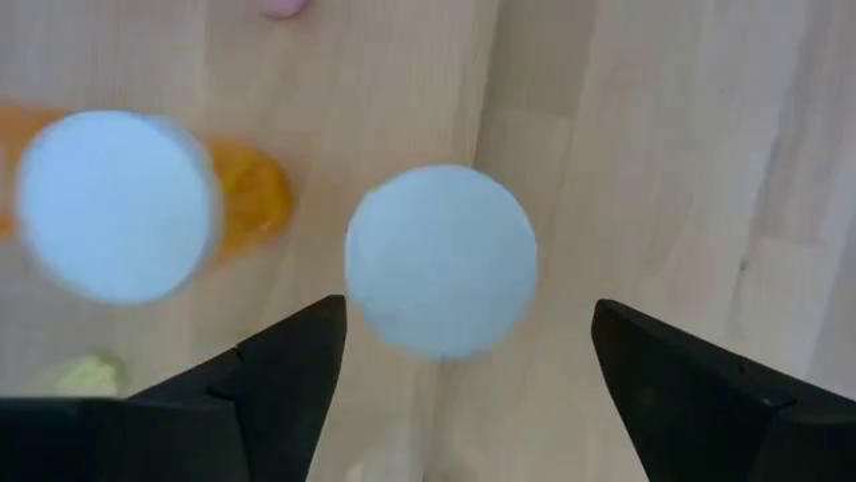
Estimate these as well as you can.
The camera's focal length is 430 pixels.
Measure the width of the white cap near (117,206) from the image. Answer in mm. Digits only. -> 47
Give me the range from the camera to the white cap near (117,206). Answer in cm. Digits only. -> 9.8
